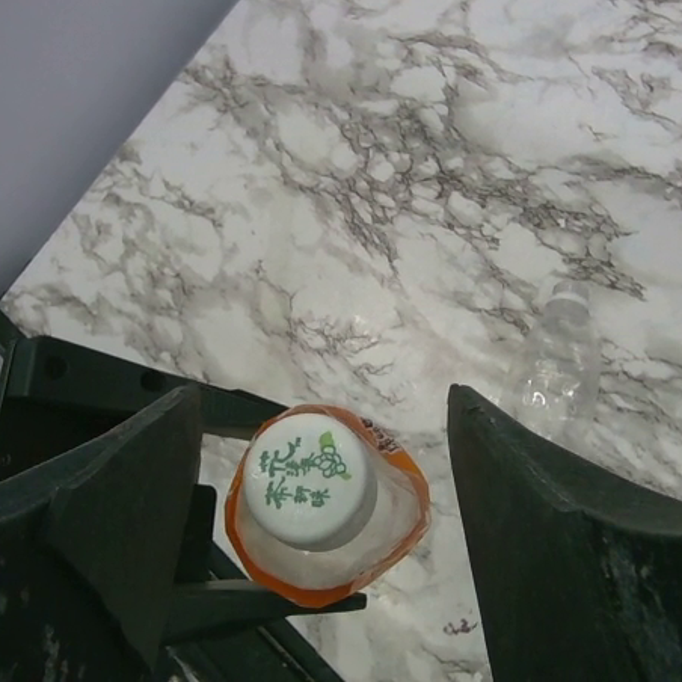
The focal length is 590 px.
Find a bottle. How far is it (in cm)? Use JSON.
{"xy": [556, 373], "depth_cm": 46.5}
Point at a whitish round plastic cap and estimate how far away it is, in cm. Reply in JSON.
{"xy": [307, 474], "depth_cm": 13.1}
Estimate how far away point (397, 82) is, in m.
0.589
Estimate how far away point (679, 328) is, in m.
0.449
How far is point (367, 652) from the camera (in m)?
0.453
